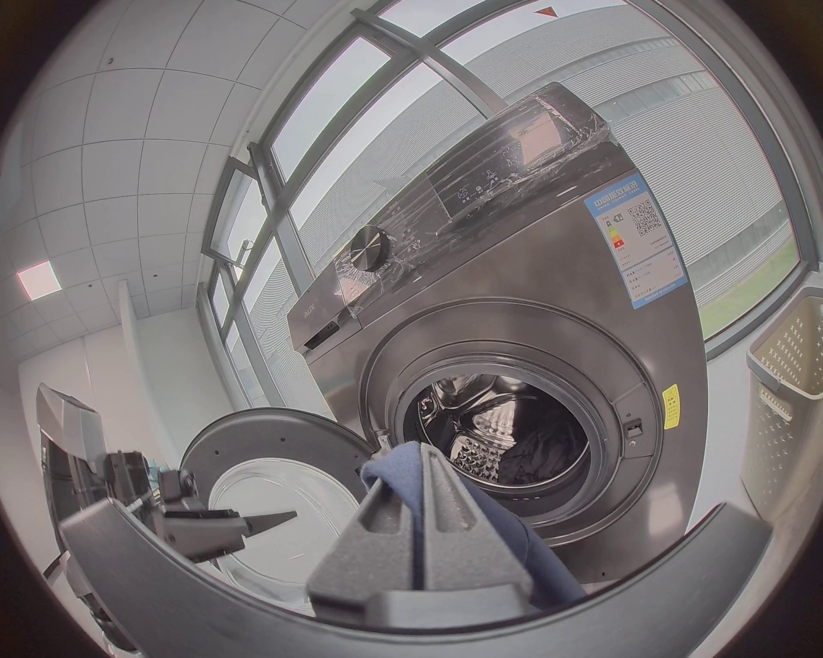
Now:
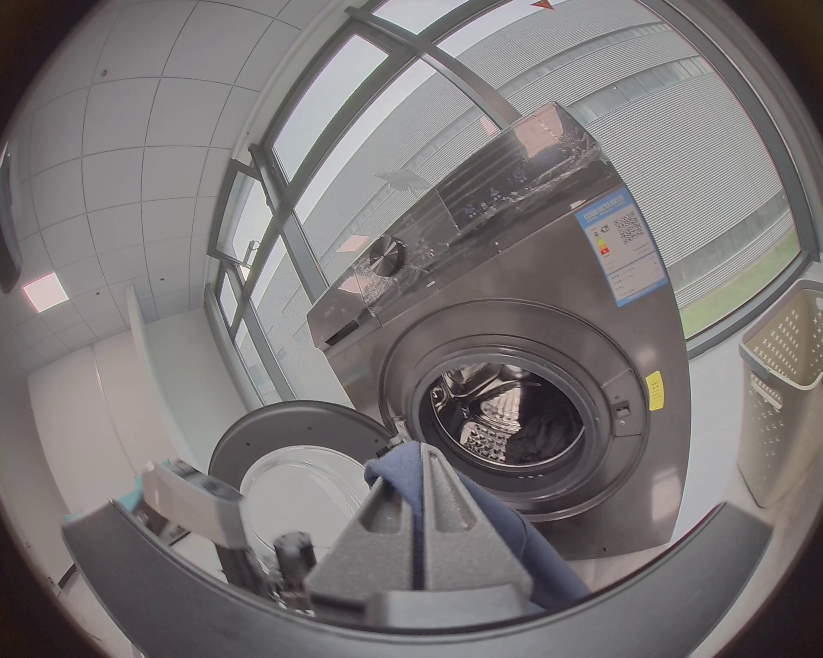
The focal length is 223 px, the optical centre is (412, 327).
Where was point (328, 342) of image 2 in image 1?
[307, 345]
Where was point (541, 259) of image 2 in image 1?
[545, 252]
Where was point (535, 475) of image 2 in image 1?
[531, 497]
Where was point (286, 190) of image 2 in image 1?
[282, 190]
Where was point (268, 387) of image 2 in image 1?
[258, 392]
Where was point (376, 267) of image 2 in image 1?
[357, 261]
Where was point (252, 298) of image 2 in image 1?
[244, 299]
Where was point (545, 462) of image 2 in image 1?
[543, 484]
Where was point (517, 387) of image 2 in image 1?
[512, 400]
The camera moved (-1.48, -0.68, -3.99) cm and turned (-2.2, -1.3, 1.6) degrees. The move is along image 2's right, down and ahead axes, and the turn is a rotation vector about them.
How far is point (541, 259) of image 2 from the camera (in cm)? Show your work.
Match in image 1: (545, 252)
Lens distortion: too large to triangulate
Depth: about 21.8 cm
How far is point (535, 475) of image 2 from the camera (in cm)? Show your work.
Match in image 1: (531, 497)
Lens distortion: too large to triangulate
Depth: about 34.8 cm
